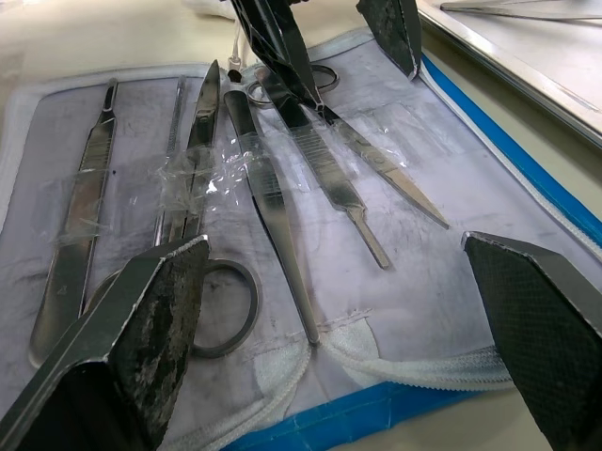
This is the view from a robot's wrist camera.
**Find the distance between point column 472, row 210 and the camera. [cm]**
11.1 centimetres

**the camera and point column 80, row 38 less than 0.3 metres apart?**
yes

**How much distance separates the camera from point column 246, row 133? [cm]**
13.8 centimetres

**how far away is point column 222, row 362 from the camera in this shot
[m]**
0.086 metres

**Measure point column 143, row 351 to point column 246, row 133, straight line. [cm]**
9.4 centimetres

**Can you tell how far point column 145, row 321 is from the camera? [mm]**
62 millimetres

